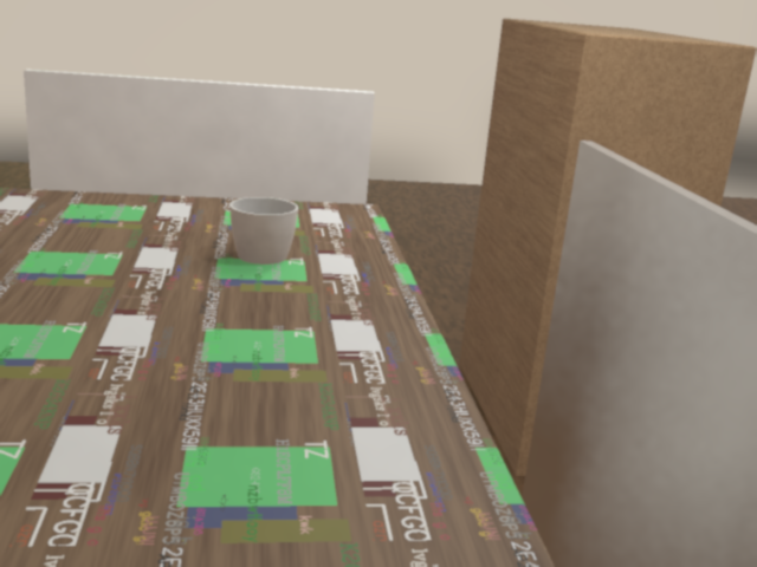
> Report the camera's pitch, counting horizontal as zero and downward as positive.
20°.
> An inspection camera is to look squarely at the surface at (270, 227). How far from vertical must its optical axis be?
85°.
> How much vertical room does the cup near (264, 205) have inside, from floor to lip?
2.4 in.
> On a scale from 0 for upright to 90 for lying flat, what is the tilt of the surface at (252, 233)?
8°.
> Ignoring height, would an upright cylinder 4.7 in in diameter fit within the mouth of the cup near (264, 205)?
No.
